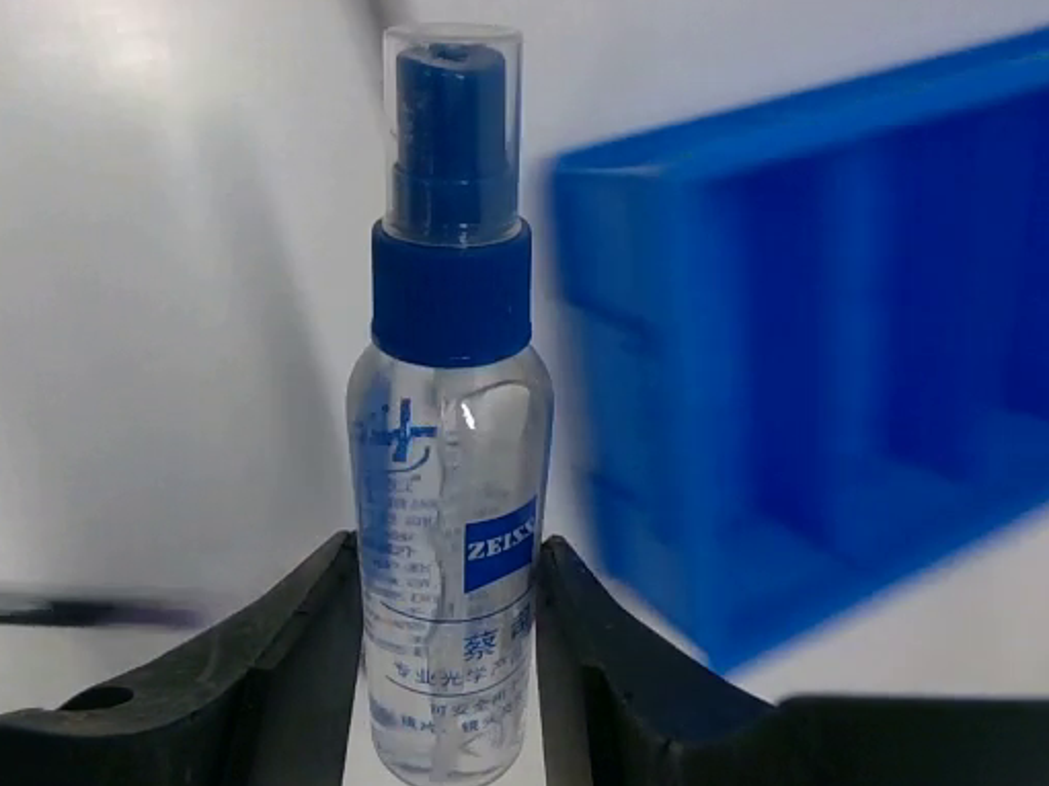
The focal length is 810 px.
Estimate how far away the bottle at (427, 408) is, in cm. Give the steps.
Actual span ≈ 3.0 cm
Edges: (347, 408), (551, 408)
Apparent span = 551 - 347 = 204 px
Distance from the camera = focal length × actual span / apparent span = 810 × 3.0 / 204 = 11.9 cm
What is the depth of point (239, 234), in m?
0.264
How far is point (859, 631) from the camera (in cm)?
49.1
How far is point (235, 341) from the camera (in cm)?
27.6
